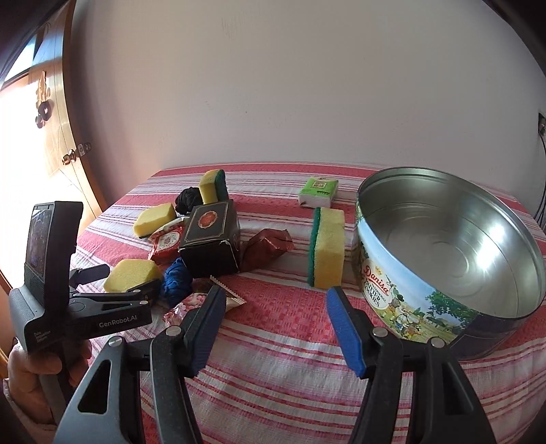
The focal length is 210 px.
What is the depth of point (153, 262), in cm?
19.5
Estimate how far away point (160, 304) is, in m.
0.193
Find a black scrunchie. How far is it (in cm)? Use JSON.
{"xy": [188, 199], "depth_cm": 31.0}
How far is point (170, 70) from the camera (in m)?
0.402
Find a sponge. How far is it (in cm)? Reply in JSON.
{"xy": [327, 248], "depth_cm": 15.8}
